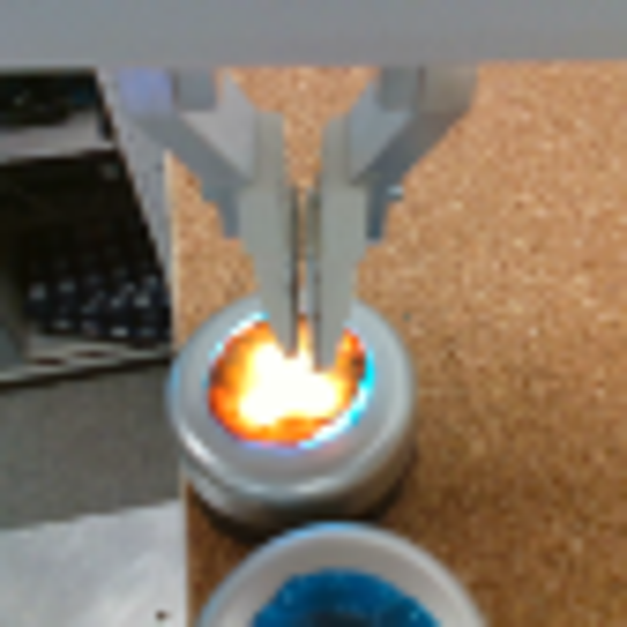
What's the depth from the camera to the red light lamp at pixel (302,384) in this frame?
8.0 inches.
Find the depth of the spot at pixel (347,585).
6.6 inches.
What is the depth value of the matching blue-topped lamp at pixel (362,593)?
6.6 inches.
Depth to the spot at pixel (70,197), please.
62.9 inches.
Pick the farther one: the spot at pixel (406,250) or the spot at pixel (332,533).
The spot at pixel (406,250).
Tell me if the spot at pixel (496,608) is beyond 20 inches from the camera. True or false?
False.
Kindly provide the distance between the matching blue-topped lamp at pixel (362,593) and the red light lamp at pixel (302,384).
2.2 inches.
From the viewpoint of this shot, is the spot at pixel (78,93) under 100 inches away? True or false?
True.
